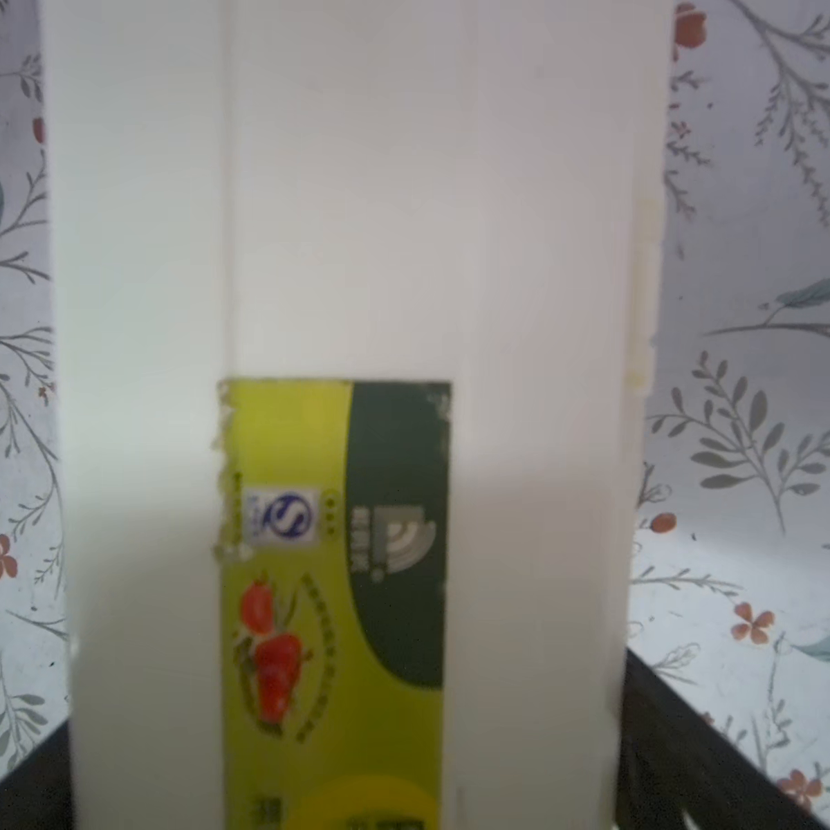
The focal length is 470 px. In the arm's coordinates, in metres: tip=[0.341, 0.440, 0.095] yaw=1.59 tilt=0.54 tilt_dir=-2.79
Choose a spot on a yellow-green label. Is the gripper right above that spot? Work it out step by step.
Yellow-green label: at (336, 476)
Where the gripper would land: (424, 572)
Offset right in the picture ≈ 0.001 m
Offset up in the picture ≈ 0.041 m
Picture right, in the arm's axes = (cos(yaw), sin(yaw)) = (cos(1.59), sin(1.59)) = (-0.019, 1.000)
Picture up, in the arm's axes = (-sin(yaw), cos(yaw)) = (-1.000, -0.019)
Move = offset right × picture right + offset up × picture up = 0.001 × (-0.019, 1.000) + 0.041 × (-1.000, -0.019) = (-0.041, 0.000) m
New position = tip + move = (0.341, 0.440) + (-0.041, 0.000) = (0.300, 0.440) m
Distance to move = √((-0.041)² + 0.000²) = 0.041 m
Lined up (within 0.02 m)? 0.041 ≥ 0.02, so no
